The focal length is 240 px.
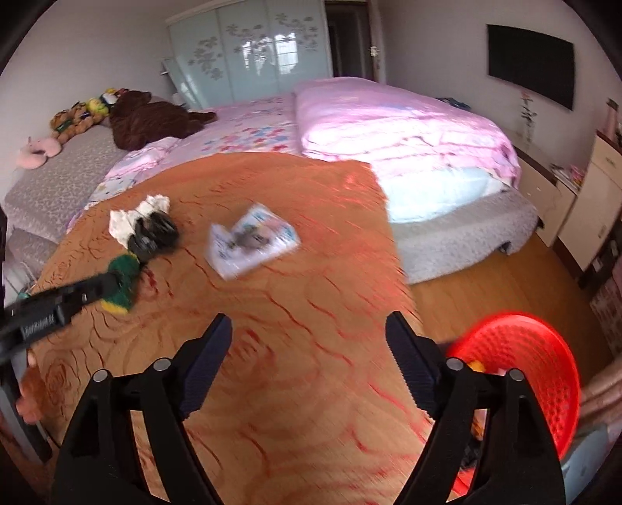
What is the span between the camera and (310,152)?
2.019 feet

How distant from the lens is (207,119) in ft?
4.662

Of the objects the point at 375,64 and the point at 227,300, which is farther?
the point at 375,64

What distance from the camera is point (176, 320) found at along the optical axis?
17.6 centimetres

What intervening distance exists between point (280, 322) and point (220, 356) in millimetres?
81

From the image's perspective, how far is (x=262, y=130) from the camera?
38.30 inches

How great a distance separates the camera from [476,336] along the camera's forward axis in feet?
0.603

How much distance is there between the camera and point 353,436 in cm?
10.9

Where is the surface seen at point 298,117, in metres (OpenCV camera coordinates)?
(-0.040, -0.522, 0.800)

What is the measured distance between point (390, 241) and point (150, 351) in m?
0.241

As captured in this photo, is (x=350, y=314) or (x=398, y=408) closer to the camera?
(x=398, y=408)

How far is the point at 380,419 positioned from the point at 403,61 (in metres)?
3.994

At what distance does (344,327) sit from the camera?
0.163 m

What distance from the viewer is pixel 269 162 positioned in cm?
39.2

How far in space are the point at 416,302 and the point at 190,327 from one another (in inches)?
32.93

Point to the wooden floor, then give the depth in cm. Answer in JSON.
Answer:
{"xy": [486, 288], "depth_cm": 79.8}

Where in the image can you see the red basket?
(533, 373)

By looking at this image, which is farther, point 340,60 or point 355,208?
point 340,60

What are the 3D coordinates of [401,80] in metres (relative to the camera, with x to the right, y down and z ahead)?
(1.411, -2.673, 2.714)
